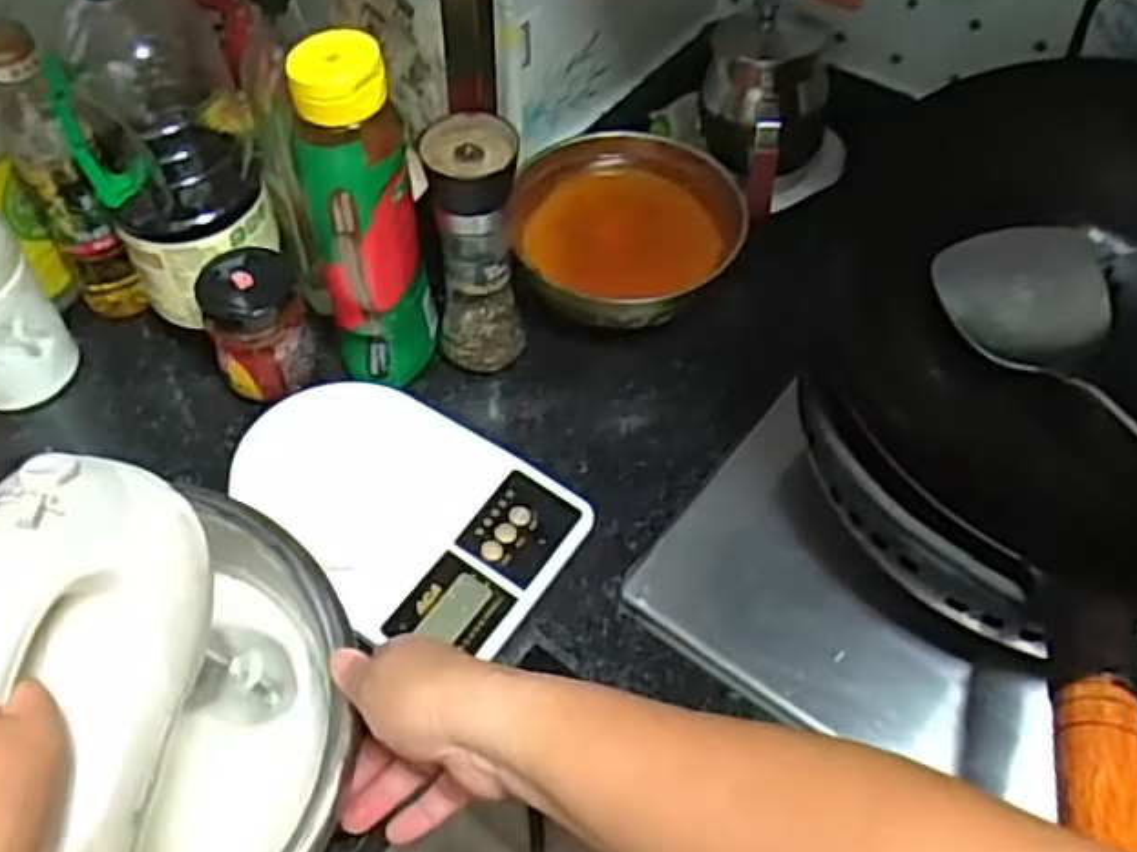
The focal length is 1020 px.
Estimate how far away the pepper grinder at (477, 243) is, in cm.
67.8
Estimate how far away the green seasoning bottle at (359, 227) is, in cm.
63.8
